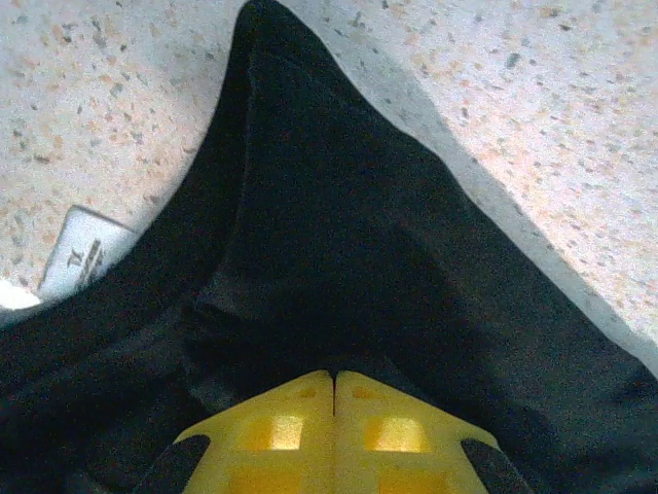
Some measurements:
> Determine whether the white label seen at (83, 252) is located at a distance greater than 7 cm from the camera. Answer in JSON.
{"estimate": true}
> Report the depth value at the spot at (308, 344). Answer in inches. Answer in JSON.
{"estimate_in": 5.5}
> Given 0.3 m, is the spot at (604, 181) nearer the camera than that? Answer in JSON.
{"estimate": true}
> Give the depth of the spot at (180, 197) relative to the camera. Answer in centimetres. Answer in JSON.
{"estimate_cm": 12.0}
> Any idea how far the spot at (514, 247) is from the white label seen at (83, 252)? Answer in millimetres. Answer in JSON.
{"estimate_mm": 147}
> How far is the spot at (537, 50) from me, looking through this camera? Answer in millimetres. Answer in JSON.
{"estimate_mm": 133}
